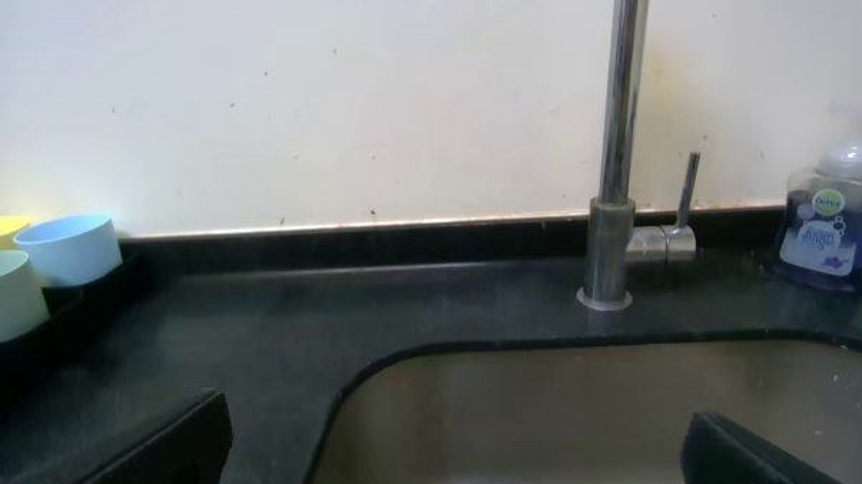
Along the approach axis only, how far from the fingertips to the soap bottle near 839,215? approximately 266 millimetres
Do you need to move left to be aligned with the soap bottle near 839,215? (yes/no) no
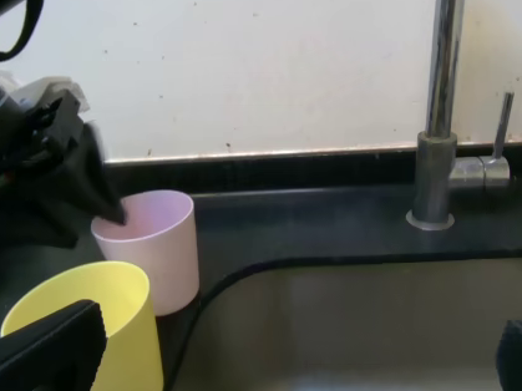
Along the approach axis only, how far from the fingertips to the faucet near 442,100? approximately 285 millimetres
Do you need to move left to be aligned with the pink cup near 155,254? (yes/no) yes
